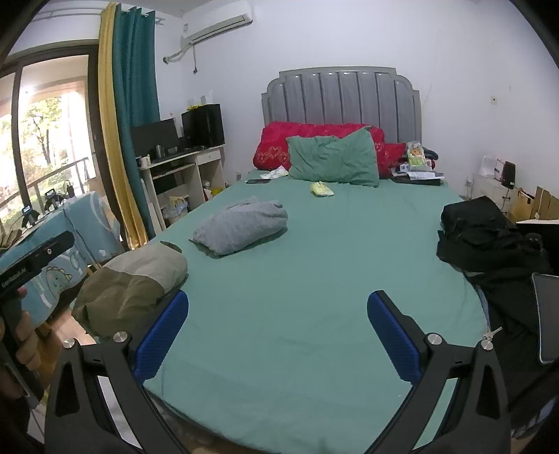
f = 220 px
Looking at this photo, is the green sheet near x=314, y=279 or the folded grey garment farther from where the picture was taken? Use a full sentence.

Out of the green sheet and the folded grey garment, the one further from the camera is the folded grey garment.

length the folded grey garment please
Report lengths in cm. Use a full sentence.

Tip to tip, the folded grey garment measures about 30.0 cm.

